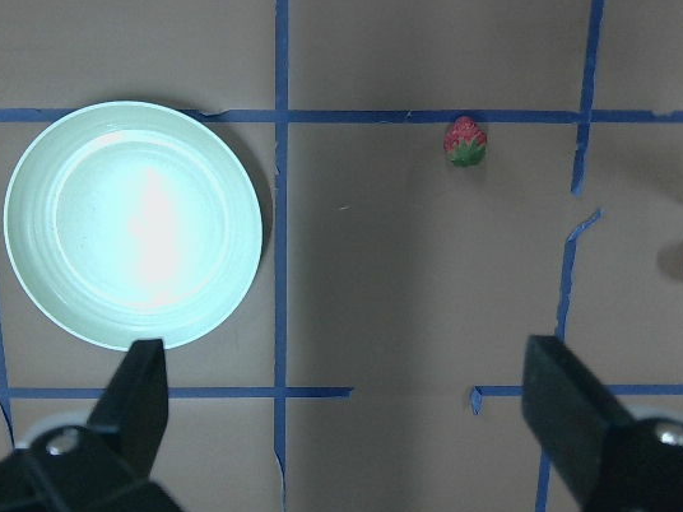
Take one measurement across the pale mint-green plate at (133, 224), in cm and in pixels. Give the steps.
Actual size ≈ 19.4 cm
Edges: (5, 231), (260, 218)
Size in the image = √((260 - 5)² + (231 - 218)²) = 255 px
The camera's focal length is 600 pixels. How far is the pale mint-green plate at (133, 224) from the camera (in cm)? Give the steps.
Depth = focal length × actual size / size in the image = 600 × 19.4 / 255 = 45.6 cm
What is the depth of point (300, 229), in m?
0.479
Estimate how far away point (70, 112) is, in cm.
45.7
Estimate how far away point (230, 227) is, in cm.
46.6
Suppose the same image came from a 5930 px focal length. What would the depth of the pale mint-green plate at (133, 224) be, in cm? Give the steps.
Depth = focal length × actual size / size in the image = 5930 × 19.4 / 255 = 451.1 cm
